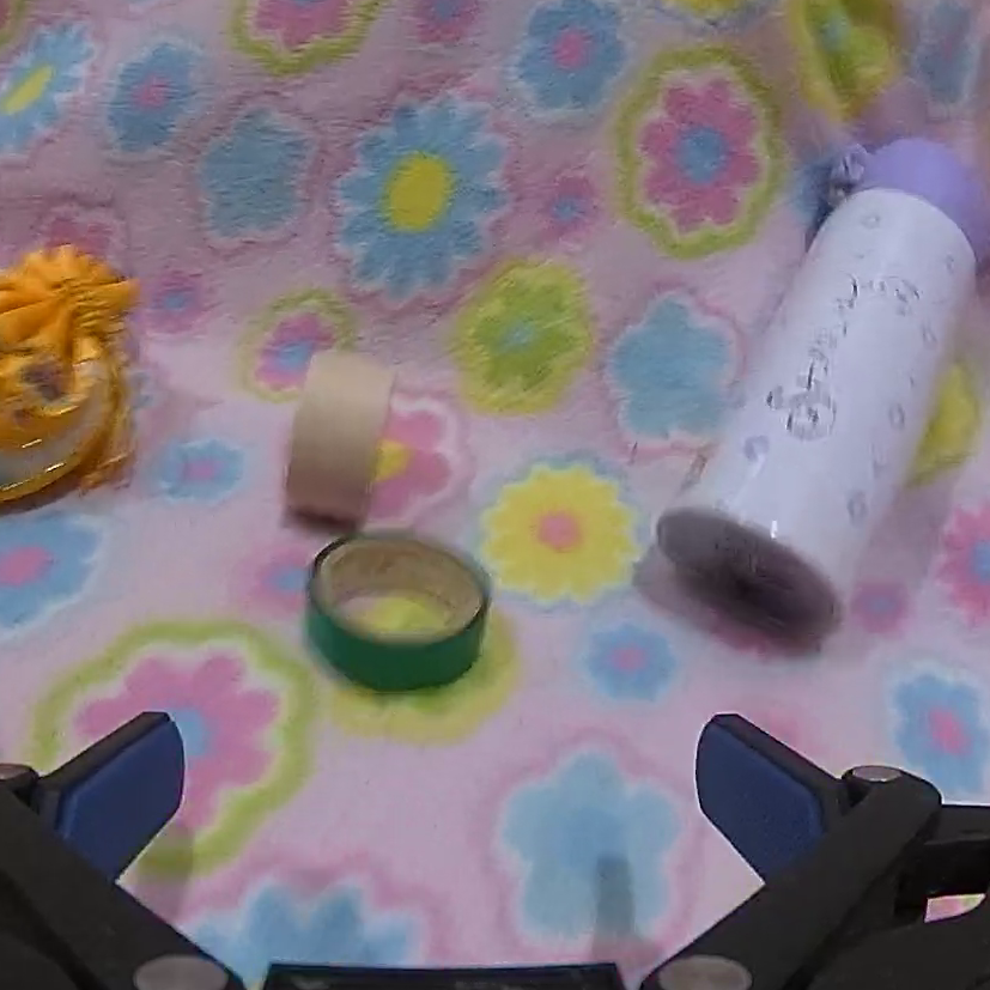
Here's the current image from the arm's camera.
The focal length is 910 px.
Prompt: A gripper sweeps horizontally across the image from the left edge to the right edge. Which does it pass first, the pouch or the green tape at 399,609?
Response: the pouch

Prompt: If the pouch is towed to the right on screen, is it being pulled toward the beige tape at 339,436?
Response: yes

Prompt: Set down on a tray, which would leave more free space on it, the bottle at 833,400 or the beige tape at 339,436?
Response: the beige tape

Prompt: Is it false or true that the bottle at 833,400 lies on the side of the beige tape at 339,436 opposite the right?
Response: false

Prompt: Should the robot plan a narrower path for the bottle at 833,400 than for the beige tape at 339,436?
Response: no

